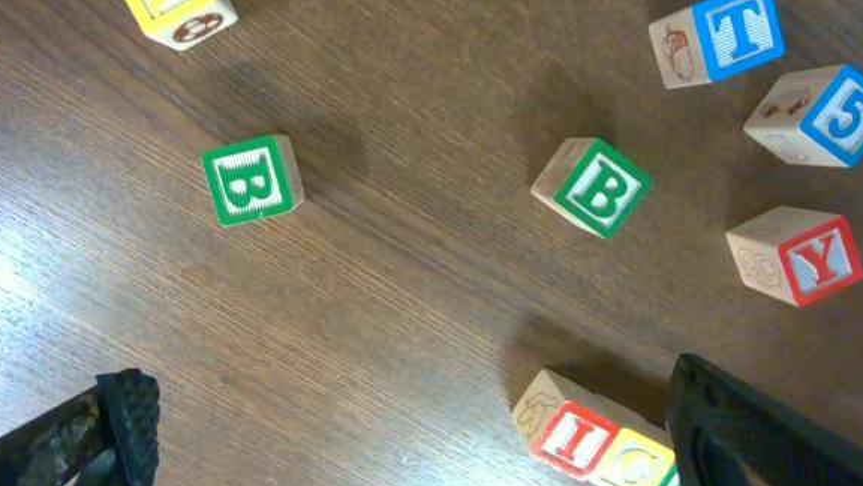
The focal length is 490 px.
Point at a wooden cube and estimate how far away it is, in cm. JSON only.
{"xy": [791, 245], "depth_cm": 19.9}
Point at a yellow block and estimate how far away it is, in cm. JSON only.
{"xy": [634, 465], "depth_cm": 21.3}
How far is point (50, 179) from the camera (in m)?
0.21
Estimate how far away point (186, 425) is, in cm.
23.6
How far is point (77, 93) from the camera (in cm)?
20.9
